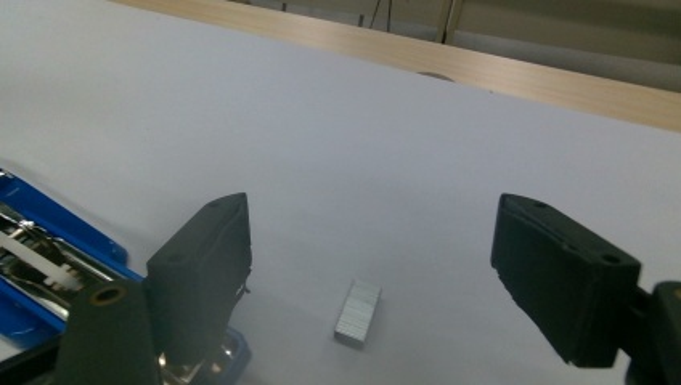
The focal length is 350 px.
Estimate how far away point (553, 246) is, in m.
0.075
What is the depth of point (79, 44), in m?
0.291
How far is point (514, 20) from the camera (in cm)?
120.0
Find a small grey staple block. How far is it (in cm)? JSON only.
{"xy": [358, 312], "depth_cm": 14.2}
